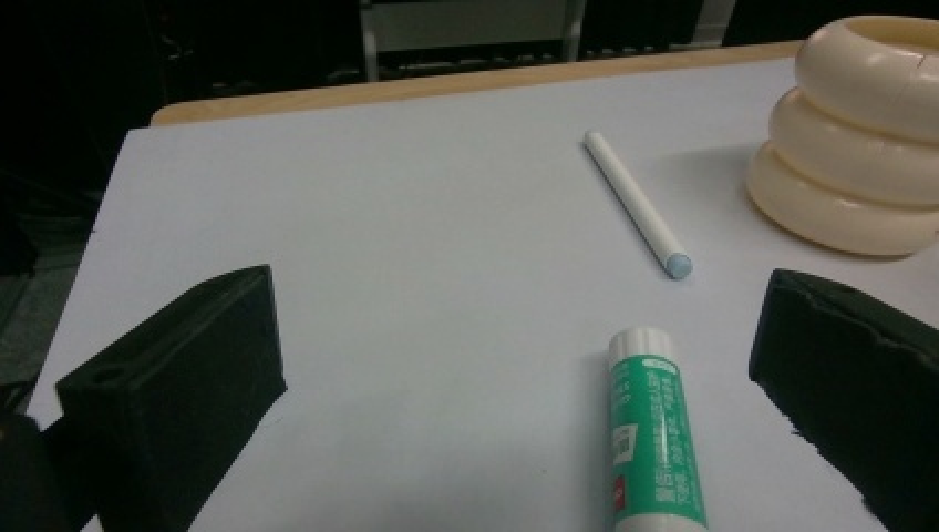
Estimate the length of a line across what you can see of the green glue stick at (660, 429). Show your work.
Physical size: about 2.4 cm
Edges: (611, 431), (689, 429)
Apparent size = sqrt((689 - 611)^2 + (431 - 429)^2) = 78 px
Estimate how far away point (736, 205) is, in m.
0.292
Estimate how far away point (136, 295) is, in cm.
21.9
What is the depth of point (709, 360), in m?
0.200
